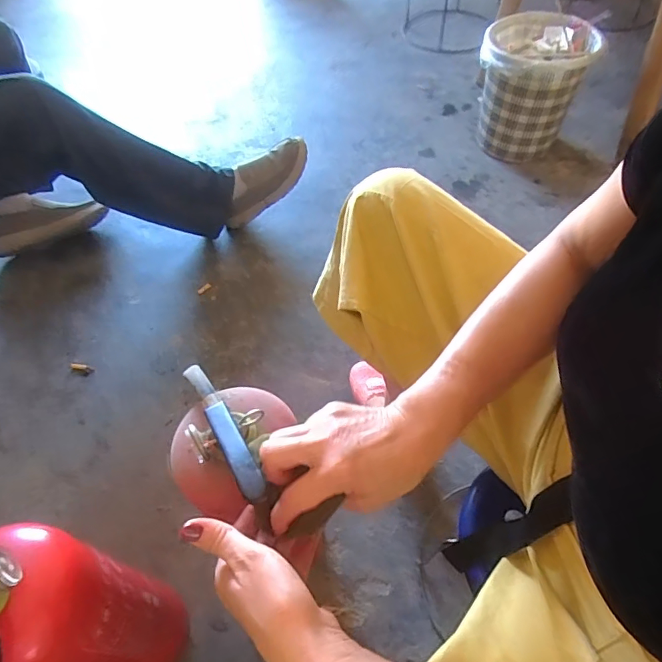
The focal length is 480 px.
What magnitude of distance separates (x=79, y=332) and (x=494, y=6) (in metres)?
1.64

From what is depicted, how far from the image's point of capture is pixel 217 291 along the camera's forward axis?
3.588 ft

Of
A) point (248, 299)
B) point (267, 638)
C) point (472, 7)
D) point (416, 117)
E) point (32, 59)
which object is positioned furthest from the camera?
point (32, 59)

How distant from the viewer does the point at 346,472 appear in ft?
1.18

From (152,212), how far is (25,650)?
0.88 meters

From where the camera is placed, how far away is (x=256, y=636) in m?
0.30

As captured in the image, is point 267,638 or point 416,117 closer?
point 267,638

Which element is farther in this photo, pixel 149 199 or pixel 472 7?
pixel 472 7

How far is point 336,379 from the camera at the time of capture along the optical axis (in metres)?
0.95

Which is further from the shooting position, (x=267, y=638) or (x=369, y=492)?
(x=369, y=492)

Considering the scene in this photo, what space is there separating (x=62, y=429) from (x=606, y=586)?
911mm

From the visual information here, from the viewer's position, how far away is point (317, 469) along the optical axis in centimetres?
36.8

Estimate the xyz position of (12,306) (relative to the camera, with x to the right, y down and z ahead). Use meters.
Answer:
(-0.720, -0.055, 1.083)

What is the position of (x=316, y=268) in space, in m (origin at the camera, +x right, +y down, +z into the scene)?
(-0.034, -0.148, 1.135)

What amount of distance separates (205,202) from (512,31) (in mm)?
835

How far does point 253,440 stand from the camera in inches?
17.34

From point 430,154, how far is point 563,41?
389 millimetres

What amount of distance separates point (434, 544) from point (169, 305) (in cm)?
73.0

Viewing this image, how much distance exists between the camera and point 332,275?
676 mm

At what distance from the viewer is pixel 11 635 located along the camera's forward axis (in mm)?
385

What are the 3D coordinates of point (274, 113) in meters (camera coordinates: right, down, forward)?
(-0.184, -0.712, 1.566)

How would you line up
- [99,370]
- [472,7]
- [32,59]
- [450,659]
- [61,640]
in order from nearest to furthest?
[450,659]
[61,640]
[99,370]
[472,7]
[32,59]

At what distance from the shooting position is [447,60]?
1.53 meters
